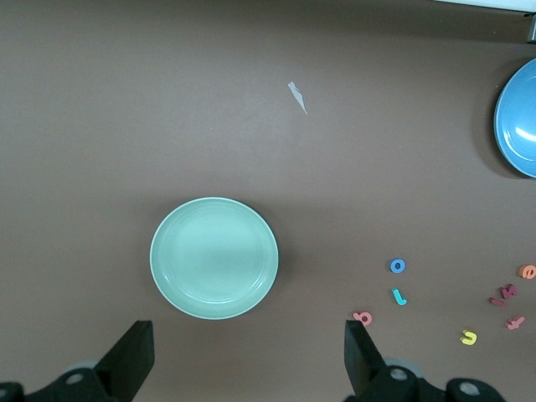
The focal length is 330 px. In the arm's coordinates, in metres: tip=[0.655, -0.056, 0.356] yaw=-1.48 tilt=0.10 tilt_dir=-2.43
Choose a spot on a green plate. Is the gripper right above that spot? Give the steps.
Green plate: pixel (214, 259)
Where the gripper would land: (250, 207)
Offset right in the image ≈ -0.060 m
Offset up in the image ≈ -0.087 m
Image right, in the arm's axes = (cos(yaw), sin(yaw)) = (cos(-1.48), sin(-1.48)) = (0.091, -0.996)
Image up, in the arm's axes = (-sin(yaw), cos(yaw)) = (0.996, 0.091)
Move = offset right × image right + offset up × image up = -0.060 × (0.091, -0.996) + (-0.087) × (0.996, 0.091) = (-0.092, 0.052) m
Target = tip + move = (0.655, -0.056) + (-0.092, 0.052) = (0.563, -0.004) m
Distance to move = √((-0.092)² + 0.052²) = 0.106 m
Lined up (within 0.02 m)? 0.106 ≥ 0.02, so no
